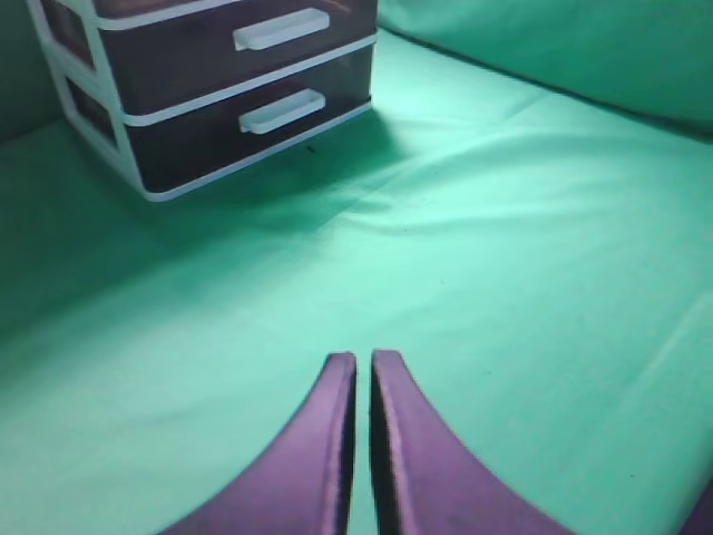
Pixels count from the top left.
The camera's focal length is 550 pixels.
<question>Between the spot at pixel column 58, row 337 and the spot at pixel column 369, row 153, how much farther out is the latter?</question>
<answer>about 0.221 meters</answer>
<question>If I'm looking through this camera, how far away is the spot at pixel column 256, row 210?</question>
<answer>about 0.586 meters</answer>
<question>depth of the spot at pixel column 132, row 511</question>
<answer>about 0.358 meters</answer>
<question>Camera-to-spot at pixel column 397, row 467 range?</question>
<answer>about 0.075 meters</answer>
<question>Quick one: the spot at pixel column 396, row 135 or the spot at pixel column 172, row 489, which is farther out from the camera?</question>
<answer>the spot at pixel column 396, row 135</answer>
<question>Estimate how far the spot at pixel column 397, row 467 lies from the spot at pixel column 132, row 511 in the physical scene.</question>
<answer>about 0.350 meters</answer>
